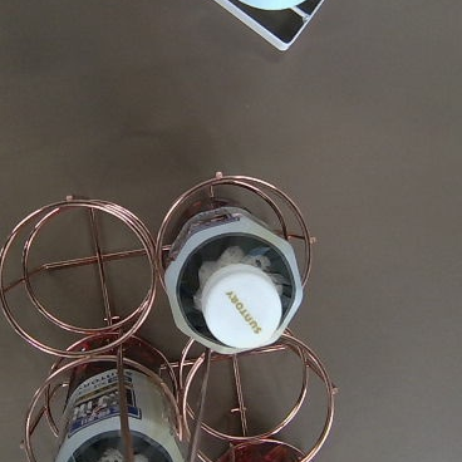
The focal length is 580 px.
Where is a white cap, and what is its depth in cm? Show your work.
Pixel: (241, 304)
Edges: (241, 264), (241, 348)
Span in pixels = 348 - 264 = 84 px
Real span ~ 3.4 cm
Distance from the camera = focal length * real span / span in pixels = 580 * 3.4 / 84 = 23.5 cm
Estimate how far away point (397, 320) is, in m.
0.449
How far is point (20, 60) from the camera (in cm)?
42.7
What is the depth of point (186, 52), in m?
0.432
